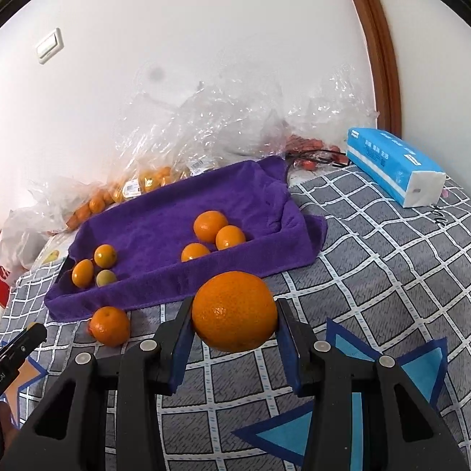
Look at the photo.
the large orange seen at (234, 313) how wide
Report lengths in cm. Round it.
approx. 4 centimetres
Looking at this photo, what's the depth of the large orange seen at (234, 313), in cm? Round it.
approx. 9 centimetres
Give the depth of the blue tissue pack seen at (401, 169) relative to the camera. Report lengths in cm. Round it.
approx. 20 centimetres
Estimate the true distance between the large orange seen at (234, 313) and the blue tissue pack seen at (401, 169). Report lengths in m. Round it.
approx. 0.26 metres
